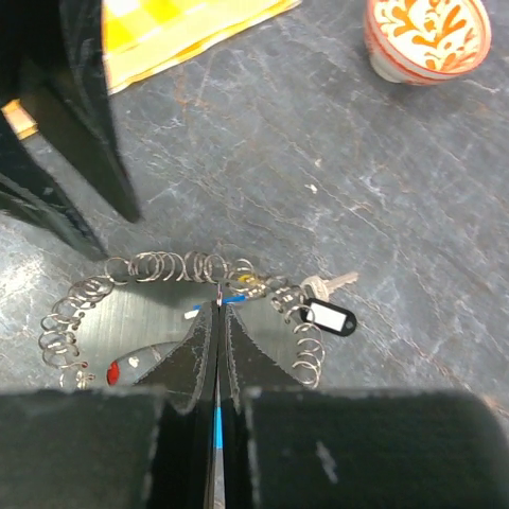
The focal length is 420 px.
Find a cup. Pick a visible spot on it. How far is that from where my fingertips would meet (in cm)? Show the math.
Where the fingertips would meet: at (219, 313), depth ≈ 14.9 cm
Cup: at (421, 41), depth ≈ 39.8 cm
Forward = object depth - fingertip depth = 39.8 - 14.9 = 24.9 cm
Right of the fingertips ≈ 19.2 cm
Down from the fingertips ≈ -22.8 cm
Total distance = √(forward² + right² + down²) = √(24.9² + 19.2² + (-22.8)²) = 38.8 cm
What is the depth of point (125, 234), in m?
0.32
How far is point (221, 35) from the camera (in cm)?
37.0
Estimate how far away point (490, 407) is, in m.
0.34
